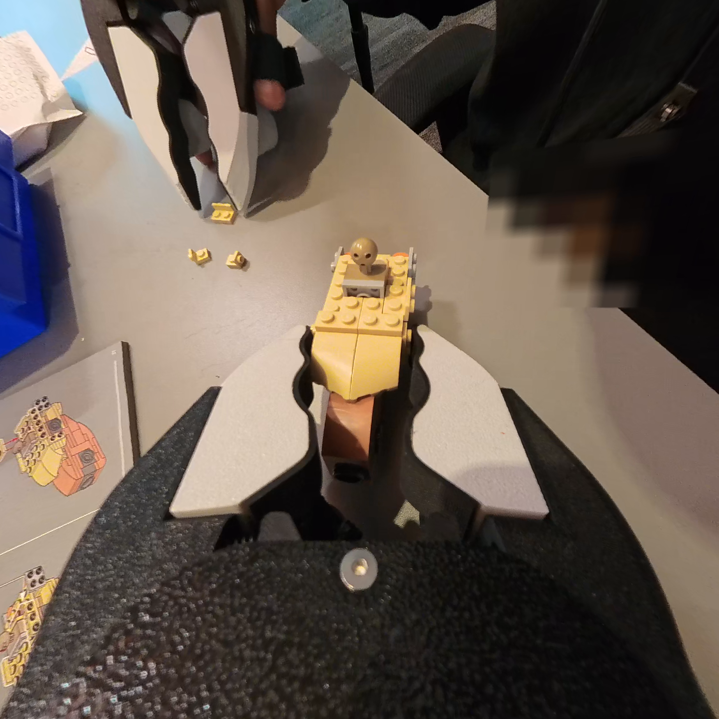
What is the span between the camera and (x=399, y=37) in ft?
5.198

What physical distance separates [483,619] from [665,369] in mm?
149

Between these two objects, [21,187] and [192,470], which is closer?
[192,470]

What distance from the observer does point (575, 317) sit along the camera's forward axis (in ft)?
0.488

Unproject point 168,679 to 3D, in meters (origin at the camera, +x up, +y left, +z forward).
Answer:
(-0.039, 0.024, 0.040)

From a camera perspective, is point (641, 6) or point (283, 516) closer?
point (283, 516)

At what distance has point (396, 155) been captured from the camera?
0.685ft

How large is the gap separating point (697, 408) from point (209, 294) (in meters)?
0.254

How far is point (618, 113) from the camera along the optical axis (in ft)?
0.444

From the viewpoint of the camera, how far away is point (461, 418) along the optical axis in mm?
82

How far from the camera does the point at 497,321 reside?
0.156 metres

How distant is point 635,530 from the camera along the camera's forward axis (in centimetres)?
11.8

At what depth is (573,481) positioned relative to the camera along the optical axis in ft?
0.218

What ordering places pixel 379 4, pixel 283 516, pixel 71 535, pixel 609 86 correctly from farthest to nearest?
pixel 379 4 > pixel 71 535 > pixel 609 86 > pixel 283 516

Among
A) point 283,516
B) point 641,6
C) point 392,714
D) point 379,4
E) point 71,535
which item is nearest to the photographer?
point 392,714

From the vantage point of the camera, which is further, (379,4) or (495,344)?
(379,4)

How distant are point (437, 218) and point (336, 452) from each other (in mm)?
150

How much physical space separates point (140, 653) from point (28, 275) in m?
0.290

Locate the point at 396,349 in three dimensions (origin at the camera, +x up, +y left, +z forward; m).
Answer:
(0.004, -0.013, 0.110)

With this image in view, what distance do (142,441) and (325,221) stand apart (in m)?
0.169

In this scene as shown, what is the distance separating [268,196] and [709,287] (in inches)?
9.78

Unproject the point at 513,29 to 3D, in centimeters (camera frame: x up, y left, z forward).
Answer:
(16.6, -7.7, 15.3)

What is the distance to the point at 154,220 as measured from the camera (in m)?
0.238
